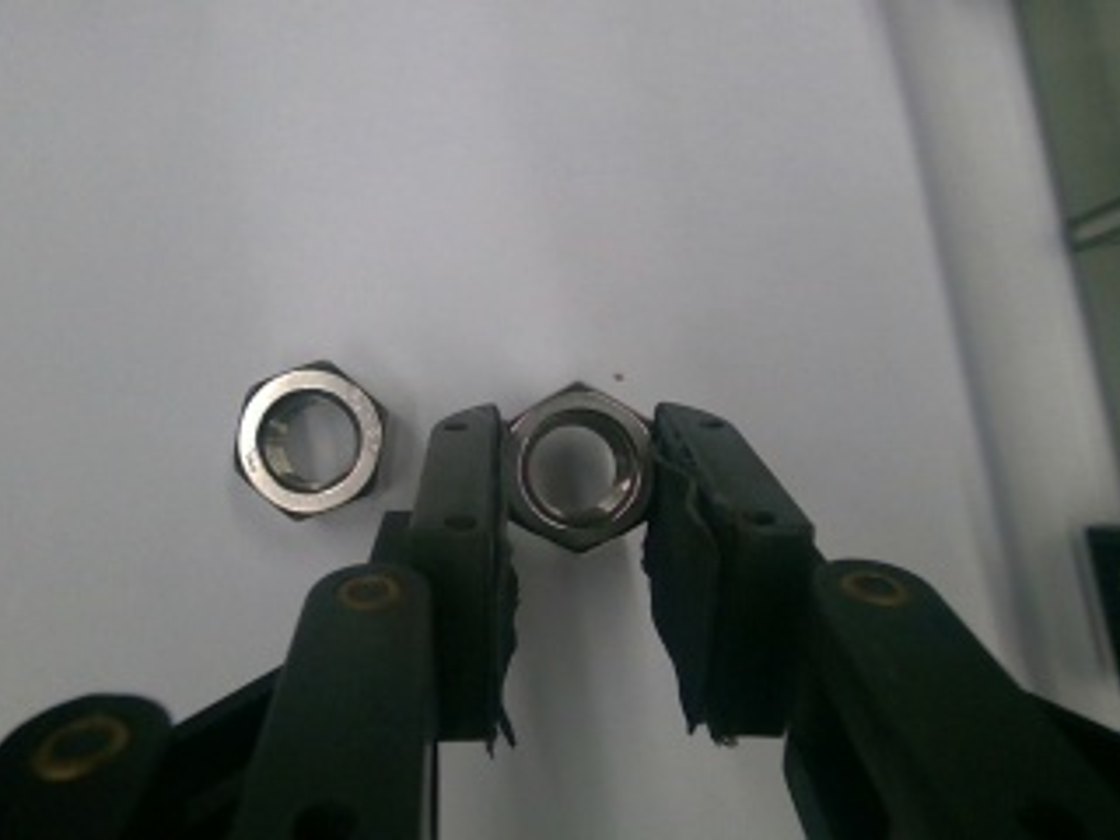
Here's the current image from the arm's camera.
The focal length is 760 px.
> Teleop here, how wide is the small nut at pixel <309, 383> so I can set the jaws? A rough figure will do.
It's about 1 inch across.
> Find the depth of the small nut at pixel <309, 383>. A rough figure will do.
About 4 inches from the camera.
